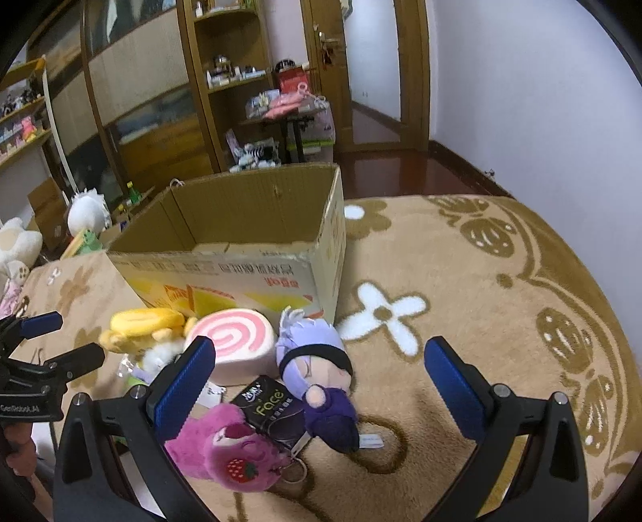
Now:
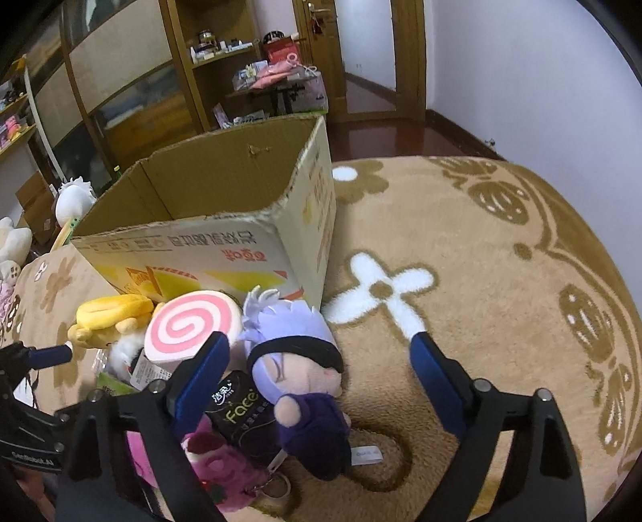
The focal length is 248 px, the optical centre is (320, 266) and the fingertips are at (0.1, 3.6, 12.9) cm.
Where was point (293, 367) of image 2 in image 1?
[318, 367]
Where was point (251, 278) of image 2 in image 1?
[283, 300]
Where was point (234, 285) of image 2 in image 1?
[268, 305]
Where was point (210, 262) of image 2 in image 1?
[250, 286]
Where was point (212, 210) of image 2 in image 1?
[237, 238]
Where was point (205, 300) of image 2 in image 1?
[241, 316]
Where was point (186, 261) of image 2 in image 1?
[228, 283]
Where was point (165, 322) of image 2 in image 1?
[205, 332]
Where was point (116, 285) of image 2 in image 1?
[145, 298]
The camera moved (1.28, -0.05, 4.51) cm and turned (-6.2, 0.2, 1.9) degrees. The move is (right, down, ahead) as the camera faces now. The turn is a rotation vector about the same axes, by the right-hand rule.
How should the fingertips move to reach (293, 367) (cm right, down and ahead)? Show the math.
Same point in image 1: (318, 367)
Lens distortion: small
With the camera's turn undone = (318, 367) rotated by (6.2, -0.2, -1.9) degrees = (320, 337)
Shift in y = 337 - 367 = -30 px
Pixels from centre = 337 - 266 = 71 px
Depth = (focal length * move down - pixels from centre * move ahead) / shift = (248 * (-0.05) - 71 * 4.51) / (-30) = (-12.4 - 320.21) / (-30) = -332.61 / (-30) = 11.1 cm
Right of the camera ≈ -1.2 cm
Down from the camera ≈ 4.8 cm
Offset = (right, down, depth) - fingertips = (-1.2, 4.8, 11.1) - (0.1, 3.6, 12.9) = (-1.3, 1.2, -1.8) cm
If I closed now, would that point be between the fingertips? yes
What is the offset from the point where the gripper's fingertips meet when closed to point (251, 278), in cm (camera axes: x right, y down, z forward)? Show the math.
Same point in image 1: (283, 300)
Lens distortion: small
With the camera's turn undone = (283, 300) rotated by (6.2, -0.2, -1.9) degrees = (283, 274)
Shift in x = 283 - 251 = 32 px
Pixels from centre = 283 - 320 = -37 px
Depth = (focal length * move right - pixels from centre * move ahead) / shift = (248 * 1.28 - (-37) * 4.51) / 32 = (317.44 - (-166.87)) / 32 = 484.31 / 32 = 15.1 cm
Right of the camera = (x - centre x) * depth / focal length = (251 - 320) * 15.1 / 248 = -4.2 cm
Down from the camera = (y - centre y) * depth / focal length = (278 - 266) * 15.1 / 248 = 0.7 cm
Offset = (right, down, depth) - fingertips = (-4.2, 0.7, 15.1) - (0.1, 3.6, 12.9) = (-4.3, -2.9, 2.2) cm
If I closed now, would that point be between the fingertips? no
